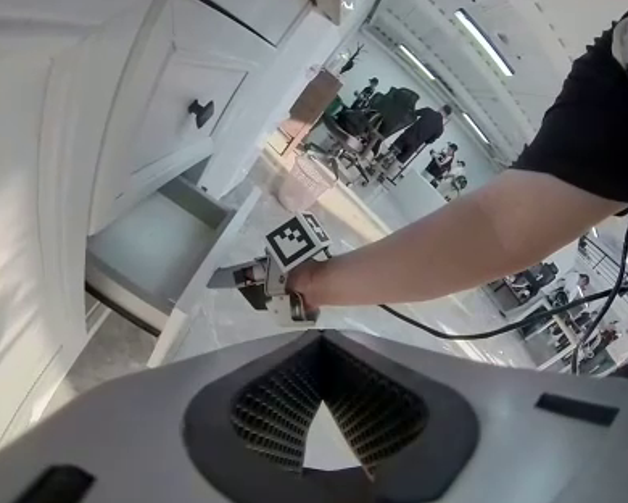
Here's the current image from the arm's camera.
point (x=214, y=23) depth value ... 0.142 metres
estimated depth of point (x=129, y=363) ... 0.489 metres
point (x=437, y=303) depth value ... 2.087 metres
